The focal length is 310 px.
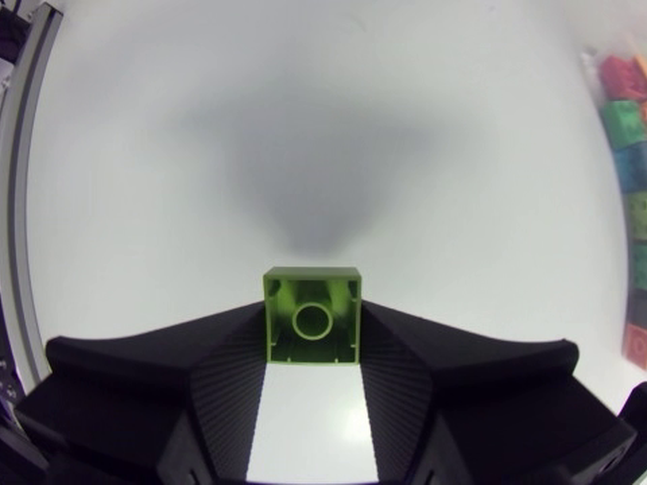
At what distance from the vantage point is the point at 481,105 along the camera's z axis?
14.8 centimetres

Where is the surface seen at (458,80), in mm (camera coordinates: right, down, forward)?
(81, -94, 149)

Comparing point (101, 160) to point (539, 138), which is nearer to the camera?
point (539, 138)

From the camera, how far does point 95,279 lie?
0.17 m

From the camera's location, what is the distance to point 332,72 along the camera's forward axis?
15.6cm

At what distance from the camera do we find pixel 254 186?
0.525 ft

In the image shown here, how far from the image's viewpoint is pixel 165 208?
0.17 metres

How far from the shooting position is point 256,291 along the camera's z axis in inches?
6.30

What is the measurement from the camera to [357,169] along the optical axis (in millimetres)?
155

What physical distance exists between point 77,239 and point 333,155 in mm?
193

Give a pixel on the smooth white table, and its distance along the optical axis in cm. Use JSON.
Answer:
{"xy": [302, 135], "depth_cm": 15.8}

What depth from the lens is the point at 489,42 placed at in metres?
0.15

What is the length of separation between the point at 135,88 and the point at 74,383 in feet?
0.68

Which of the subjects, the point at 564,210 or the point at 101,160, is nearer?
the point at 564,210

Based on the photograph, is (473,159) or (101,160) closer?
(473,159)

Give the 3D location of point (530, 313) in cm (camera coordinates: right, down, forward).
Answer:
(12.0, 4.3, 14.6)

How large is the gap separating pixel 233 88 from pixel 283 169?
0.06 meters

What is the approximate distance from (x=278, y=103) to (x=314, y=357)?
0.438ft
